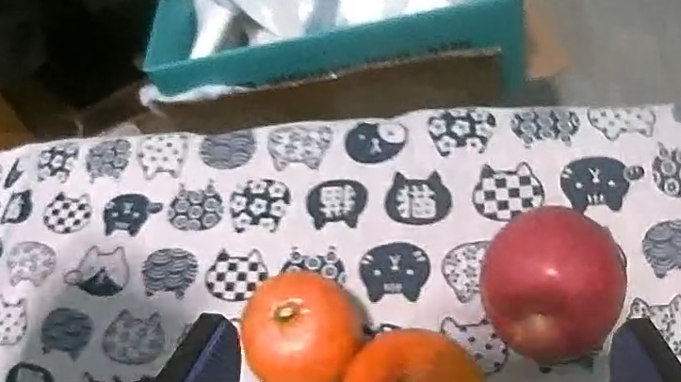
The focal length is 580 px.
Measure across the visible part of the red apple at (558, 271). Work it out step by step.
True span: about 7.2 cm
Edges: (518, 352), (586, 217)
Apparent span = sqrt((586 - 518)^2 + (352 - 217)^2) = 151 px
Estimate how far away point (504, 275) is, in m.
0.262
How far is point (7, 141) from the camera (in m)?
0.869
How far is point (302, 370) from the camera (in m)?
0.264
